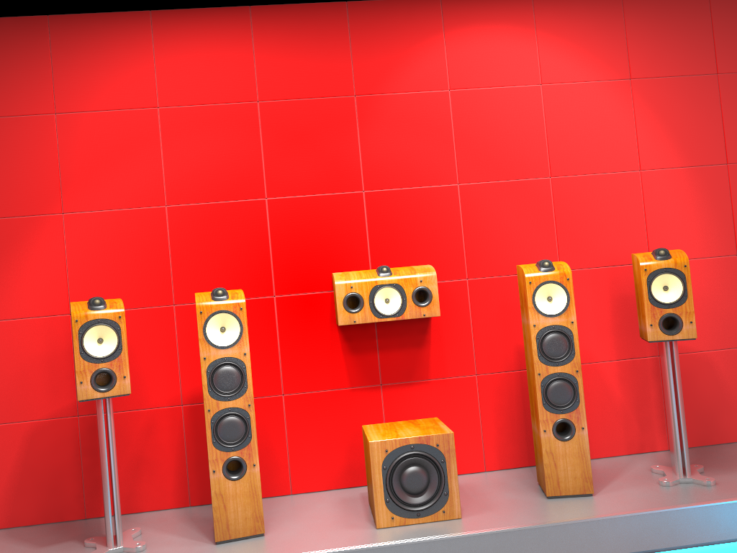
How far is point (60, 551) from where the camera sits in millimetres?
2704

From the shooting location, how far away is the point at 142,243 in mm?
3185

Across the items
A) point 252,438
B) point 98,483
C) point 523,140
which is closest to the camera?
point 252,438

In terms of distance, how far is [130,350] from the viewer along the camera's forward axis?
3159 millimetres

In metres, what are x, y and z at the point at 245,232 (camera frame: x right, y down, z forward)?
(-0.62, -0.22, 3.23)

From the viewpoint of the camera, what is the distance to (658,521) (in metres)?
2.55

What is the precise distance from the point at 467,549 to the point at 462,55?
7.87ft

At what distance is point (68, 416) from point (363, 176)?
1.89m

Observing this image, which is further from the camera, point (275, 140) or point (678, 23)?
point (678, 23)

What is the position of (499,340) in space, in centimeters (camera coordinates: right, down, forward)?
(69, 34, 333)

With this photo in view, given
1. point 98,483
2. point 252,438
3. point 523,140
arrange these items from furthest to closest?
point 523,140 → point 98,483 → point 252,438

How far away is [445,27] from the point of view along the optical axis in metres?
3.37

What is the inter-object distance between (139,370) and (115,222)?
29.4 inches

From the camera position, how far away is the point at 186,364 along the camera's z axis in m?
3.18

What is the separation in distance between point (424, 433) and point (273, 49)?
205 centimetres

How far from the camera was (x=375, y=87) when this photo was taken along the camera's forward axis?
3324 mm

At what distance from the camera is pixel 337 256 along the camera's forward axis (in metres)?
3.27

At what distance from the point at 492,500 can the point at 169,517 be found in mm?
1514

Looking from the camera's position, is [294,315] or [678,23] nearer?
[294,315]

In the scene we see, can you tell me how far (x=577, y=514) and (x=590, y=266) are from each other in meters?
1.34

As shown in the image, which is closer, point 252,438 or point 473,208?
point 252,438

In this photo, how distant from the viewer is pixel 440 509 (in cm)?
265

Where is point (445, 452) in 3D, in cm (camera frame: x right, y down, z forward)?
(32, 73, 266)
